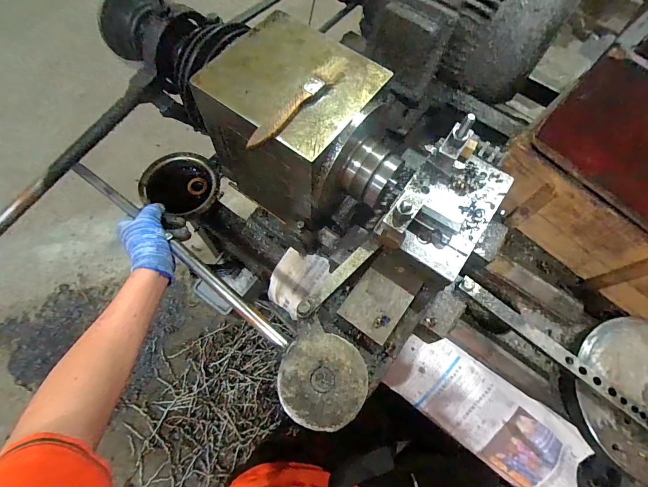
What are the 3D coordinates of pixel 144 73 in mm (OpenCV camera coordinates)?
(-239, -227, 457)

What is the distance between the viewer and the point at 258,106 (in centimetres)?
36.3

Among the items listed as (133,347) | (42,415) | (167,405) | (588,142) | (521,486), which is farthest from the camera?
(167,405)

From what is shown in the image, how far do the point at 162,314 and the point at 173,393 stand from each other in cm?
27.5

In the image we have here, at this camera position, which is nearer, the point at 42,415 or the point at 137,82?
the point at 42,415

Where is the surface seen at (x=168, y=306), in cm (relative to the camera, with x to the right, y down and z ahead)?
(-57.1, 23.2, 126.1)

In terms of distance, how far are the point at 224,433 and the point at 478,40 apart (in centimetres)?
121.8

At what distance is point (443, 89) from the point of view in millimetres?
631

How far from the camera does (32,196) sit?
0.409 m

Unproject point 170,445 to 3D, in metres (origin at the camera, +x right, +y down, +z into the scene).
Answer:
(-0.488, 0.643, 1.094)

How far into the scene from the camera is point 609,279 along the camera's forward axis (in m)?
0.563

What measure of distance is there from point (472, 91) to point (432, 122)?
0.492 ft

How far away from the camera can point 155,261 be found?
1.412 feet

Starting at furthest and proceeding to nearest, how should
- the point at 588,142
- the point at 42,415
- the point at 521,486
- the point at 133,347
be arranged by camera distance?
the point at 521,486 > the point at 588,142 > the point at 133,347 > the point at 42,415

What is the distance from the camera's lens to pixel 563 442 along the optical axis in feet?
1.653

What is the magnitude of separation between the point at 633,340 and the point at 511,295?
0.470 ft

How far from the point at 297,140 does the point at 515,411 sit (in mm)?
492

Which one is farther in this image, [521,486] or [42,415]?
[521,486]

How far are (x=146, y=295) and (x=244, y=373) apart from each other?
0.809 m

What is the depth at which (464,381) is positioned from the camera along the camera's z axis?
0.519 meters

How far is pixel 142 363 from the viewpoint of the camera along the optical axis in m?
1.190

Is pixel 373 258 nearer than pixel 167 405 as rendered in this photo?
Yes

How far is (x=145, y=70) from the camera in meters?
0.459
